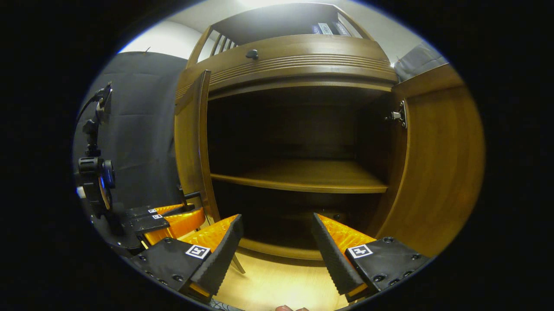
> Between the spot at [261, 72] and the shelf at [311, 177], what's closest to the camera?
the spot at [261, 72]
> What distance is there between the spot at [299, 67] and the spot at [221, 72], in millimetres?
approx. 177 mm
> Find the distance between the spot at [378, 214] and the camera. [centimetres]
approx. 22.8 cm
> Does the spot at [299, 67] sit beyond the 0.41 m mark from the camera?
no
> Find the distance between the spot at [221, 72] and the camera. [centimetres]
approx. 23.9 cm
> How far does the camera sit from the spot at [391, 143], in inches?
approx. 8.2 in
